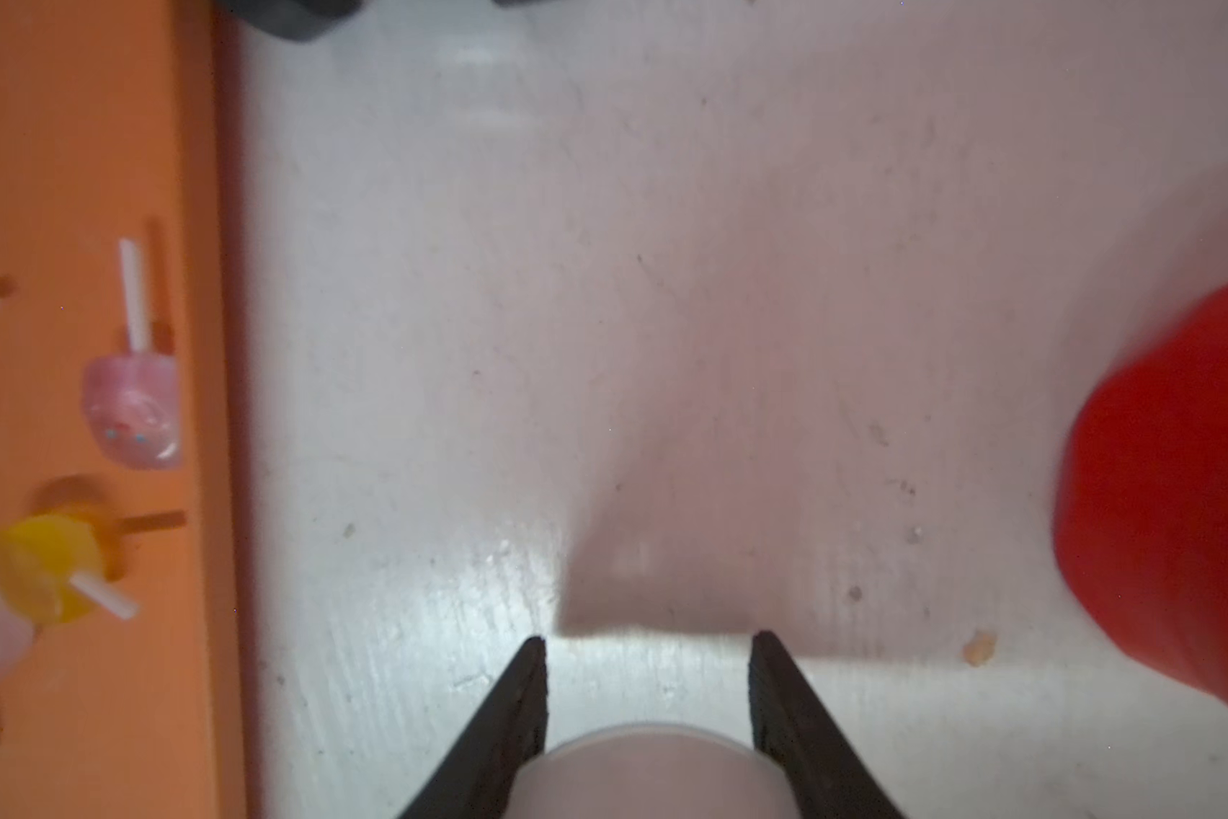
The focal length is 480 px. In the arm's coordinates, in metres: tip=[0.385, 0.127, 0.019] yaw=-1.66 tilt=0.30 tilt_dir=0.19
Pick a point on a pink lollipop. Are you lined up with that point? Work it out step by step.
Pink lollipop: pixel (132, 381)
Spot straight below the gripper: (659, 642)
Error right in the picture ≈ -0.101 m
Error up in the picture ≈ 0.050 m
Picture right, in the arm's axes = (cos(yaw), sin(yaw)) = (cos(-1.66), sin(-1.66)) = (-0.089, -0.996)
Picture up, in the arm's axes = (-sin(yaw), cos(yaw)) = (0.996, -0.089)
Move = error right × picture right + error up × picture up = -0.101 × (-0.089, -0.996) + 0.050 × (0.996, -0.089) = (0.059, 0.096) m
Target = tip + move = (0.385, 0.127) + (0.059, 0.096) = (0.444, 0.223) m
Length of the move = √(0.059² + 0.096²) = 0.113 m
Lined up (within 0.02 m)? 0.113 ≥ 0.02, so no
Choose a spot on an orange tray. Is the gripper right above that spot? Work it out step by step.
Orange tray: pixel (117, 706)
Spot straight below the gripper: (659, 642)
Error right in the picture ≈ -0.125 m
Error up in the picture ≈ -0.023 m
Picture right, in the arm's axes = (cos(yaw), sin(yaw)) = (cos(-1.66), sin(-1.66)) = (-0.089, -0.996)
Picture up, in the arm's axes = (-sin(yaw), cos(yaw)) = (0.996, -0.089)
Move = error right × picture right + error up × picture up = -0.125 × (-0.089, -0.996) + (-0.023) × (0.996, -0.089) = (-0.012, 0.127) m
Target = tip + move = (0.385, 0.127) + (-0.012, 0.127) = (0.373, 0.254) m
Length of the move = √((-0.012)² + 0.127²) = 0.128 m
Lined up (within 0.02 m)? 0.128 ≥ 0.02, so no
